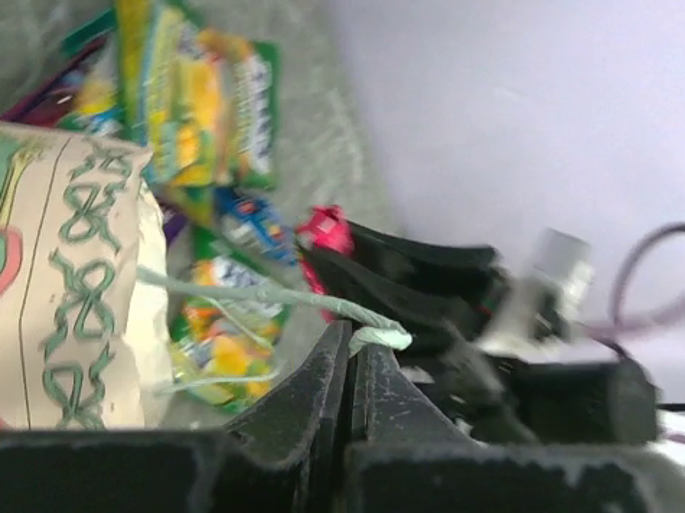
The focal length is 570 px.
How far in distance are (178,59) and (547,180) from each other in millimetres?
516

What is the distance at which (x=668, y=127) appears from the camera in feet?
2.08

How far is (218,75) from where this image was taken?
0.43m

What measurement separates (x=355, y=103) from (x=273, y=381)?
0.41 meters

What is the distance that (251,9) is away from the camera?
0.64 metres

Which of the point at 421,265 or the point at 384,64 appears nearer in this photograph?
the point at 421,265

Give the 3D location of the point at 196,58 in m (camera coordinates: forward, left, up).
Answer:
(0.414, 0.104, 0.142)

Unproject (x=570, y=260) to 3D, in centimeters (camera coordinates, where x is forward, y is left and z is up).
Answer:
(29.5, -12.2, -0.2)

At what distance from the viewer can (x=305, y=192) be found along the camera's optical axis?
0.68 meters

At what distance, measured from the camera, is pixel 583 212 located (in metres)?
0.73

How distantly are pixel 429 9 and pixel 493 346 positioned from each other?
0.55 meters

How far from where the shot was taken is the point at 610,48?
24.87 inches

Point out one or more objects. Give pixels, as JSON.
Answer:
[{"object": "patterned bag", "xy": [38, 291]}]

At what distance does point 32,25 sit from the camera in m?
0.45

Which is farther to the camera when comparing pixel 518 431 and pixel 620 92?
pixel 620 92

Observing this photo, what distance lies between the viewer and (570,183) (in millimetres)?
724

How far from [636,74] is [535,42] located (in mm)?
123

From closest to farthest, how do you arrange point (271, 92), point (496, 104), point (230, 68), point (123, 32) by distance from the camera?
point (123, 32) < point (230, 68) < point (271, 92) < point (496, 104)
